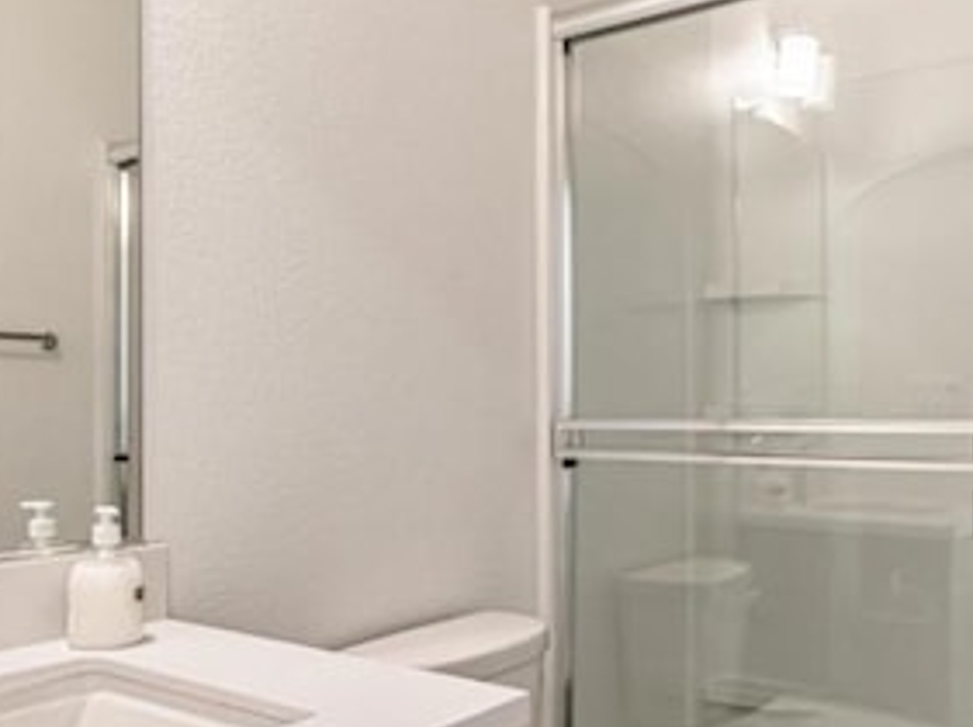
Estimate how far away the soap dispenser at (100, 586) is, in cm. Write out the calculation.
Opposite edges: (105, 504), (105, 650)
Actual span ≈ 15.9 cm
Span in the image = 650 − 504 = 146 px
Focal length ≈ 1030 px
Depth = focal length × actual span ÷ span in the image = 1030 × 15.9 ÷ 146 = 112.2 cm
